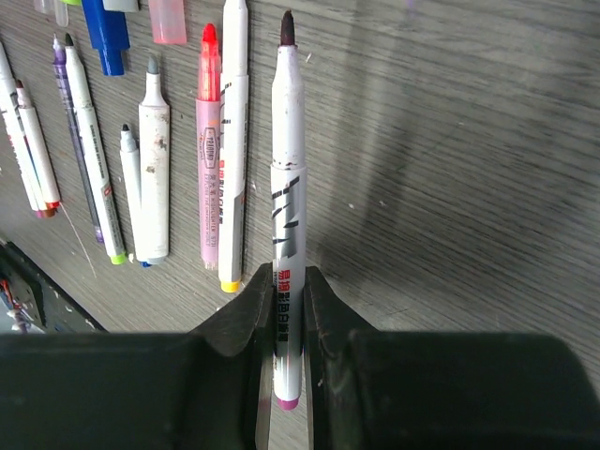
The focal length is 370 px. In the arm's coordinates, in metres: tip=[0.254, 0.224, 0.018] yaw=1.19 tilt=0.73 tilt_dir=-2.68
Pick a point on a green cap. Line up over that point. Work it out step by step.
Green cap: pixel (117, 260)
Spot straight below the gripper: (302, 264)
Gap right in the picture ≈ -0.141 m
Gap up in the picture ≈ -0.038 m
Picture right, in the arm's axes = (cos(yaw), sin(yaw)) = (cos(1.19), sin(1.19)) = (0.372, 0.928)
Picture up, in the arm's axes = (-sin(yaw), cos(yaw)) = (-0.928, 0.372)
Move = gap right * picture right + gap up * picture up = -0.141 * (0.372, 0.928) + (-0.038) * (-0.928, 0.372) = (-0.017, -0.145) m
Target = tip + move = (0.254, 0.224) + (-0.017, -0.145) = (0.237, 0.079) m
Length of the move = sqrt((-0.017)^2 + (-0.145)^2) = 0.146 m
Lined up to begin with (within 0.02 m)? 0.146 >= 0.02, so no
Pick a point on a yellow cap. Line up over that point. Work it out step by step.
Yellow cap: pixel (230, 288)
Spot straight below the gripper: (302, 264)
Gap right in the picture ≈ -0.037 m
Gap up in the picture ≈ -0.021 m
Picture right, in the arm's axes = (cos(yaw), sin(yaw)) = (cos(1.19), sin(1.19)) = (0.372, 0.928)
Picture up, in the arm's axes = (-sin(yaw), cos(yaw)) = (-0.928, 0.372)
Move = gap right * picture right + gap up * picture up = -0.037 * (0.372, 0.928) + (-0.021) * (-0.928, 0.372) = (0.006, -0.042) m
Target = tip + move = (0.254, 0.224) + (0.006, -0.042) = (0.260, 0.182) m
Length of the move = sqrt(0.006^2 + (-0.042)^2) = 0.042 m
Lined up to begin with (within 0.02 m)? 0.042 >= 0.02, so no
